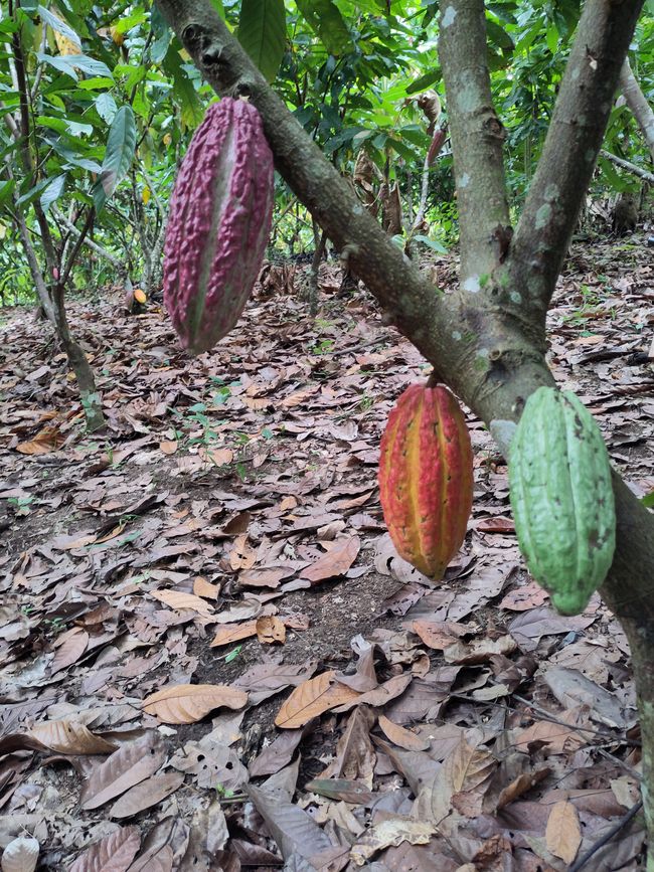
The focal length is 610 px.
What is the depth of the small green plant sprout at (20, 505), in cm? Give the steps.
Opposite edges: (7, 503), (32, 503)
Real size ≈ 9.8 cm
Size in pixels = 32 − 7 = 25 px
Depth = focal length × real size ÷ size in pixels = 610 × 9.8 ÷ 25 = 239.1 cm
